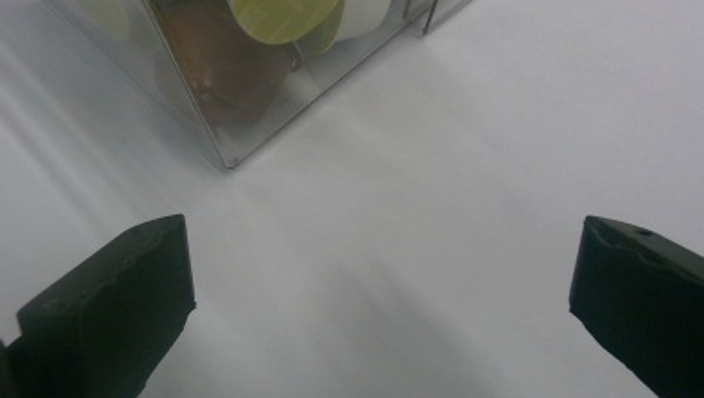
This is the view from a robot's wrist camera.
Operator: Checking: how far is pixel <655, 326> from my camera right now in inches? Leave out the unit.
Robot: 2.7
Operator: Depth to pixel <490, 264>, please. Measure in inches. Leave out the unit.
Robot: 6.0
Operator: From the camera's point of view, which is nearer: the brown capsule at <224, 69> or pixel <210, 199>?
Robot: brown capsule at <224, 69>
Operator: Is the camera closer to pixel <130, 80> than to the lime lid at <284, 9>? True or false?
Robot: False.
